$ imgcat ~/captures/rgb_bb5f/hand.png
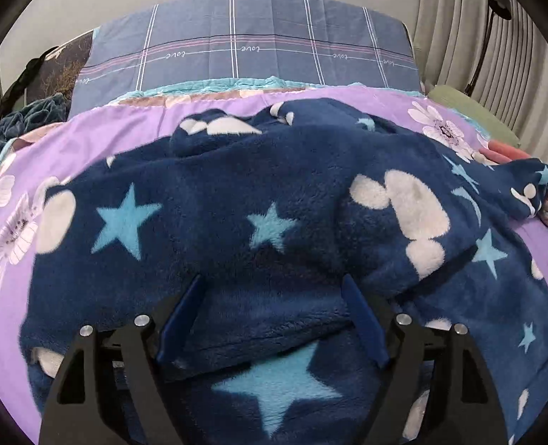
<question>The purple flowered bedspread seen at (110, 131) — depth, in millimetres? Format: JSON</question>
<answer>{"estimate_mm": 329}</answer>
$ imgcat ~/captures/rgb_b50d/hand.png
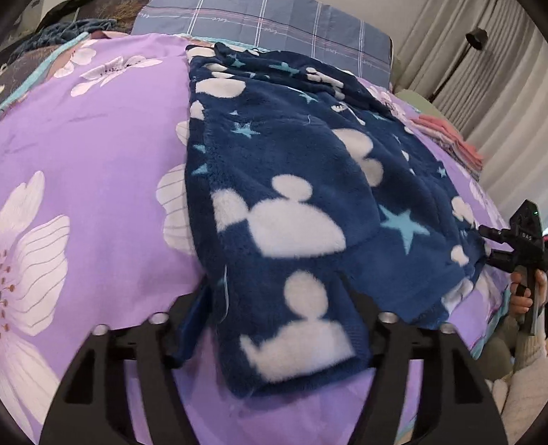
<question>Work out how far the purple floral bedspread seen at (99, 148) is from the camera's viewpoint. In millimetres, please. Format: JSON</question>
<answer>{"estimate_mm": 139}</answer>
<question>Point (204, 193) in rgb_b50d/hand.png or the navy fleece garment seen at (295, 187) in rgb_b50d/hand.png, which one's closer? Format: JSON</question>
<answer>{"estimate": "point (204, 193) in rgb_b50d/hand.png"}</answer>
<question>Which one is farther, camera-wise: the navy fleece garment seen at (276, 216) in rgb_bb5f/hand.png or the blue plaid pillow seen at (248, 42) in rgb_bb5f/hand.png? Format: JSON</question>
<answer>{"estimate": "blue plaid pillow"}</answer>
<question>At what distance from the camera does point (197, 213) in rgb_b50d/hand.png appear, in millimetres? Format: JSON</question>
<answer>{"estimate_mm": 125}</answer>
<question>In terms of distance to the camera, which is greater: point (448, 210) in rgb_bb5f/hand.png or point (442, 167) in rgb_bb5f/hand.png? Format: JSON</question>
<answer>{"estimate": "point (442, 167) in rgb_bb5f/hand.png"}</answer>
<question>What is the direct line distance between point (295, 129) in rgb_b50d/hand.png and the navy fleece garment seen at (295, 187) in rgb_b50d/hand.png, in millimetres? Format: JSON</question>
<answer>{"estimate_mm": 65}</answer>
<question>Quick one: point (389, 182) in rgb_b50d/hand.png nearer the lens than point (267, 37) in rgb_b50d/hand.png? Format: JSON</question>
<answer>{"estimate": true}</answer>
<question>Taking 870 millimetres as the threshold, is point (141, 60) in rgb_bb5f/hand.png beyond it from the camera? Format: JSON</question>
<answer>{"estimate": false}</answer>
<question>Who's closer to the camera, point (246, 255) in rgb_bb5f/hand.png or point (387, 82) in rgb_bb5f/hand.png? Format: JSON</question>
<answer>{"estimate": "point (246, 255) in rgb_bb5f/hand.png"}</answer>
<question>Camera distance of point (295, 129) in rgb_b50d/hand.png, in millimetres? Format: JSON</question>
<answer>{"estimate_mm": 179}</answer>
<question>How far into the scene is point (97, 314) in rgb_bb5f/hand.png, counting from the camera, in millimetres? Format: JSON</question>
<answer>{"estimate_mm": 83}</answer>
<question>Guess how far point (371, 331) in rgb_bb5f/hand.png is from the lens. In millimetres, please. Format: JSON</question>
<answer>{"estimate_mm": 73}</answer>
